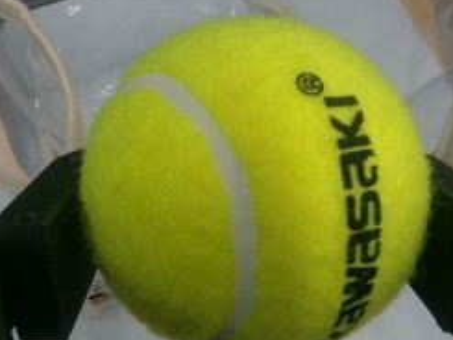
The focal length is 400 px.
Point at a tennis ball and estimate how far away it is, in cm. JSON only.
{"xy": [256, 189], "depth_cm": 6.0}
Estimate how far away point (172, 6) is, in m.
0.374
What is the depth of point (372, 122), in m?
0.064
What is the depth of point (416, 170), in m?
0.068
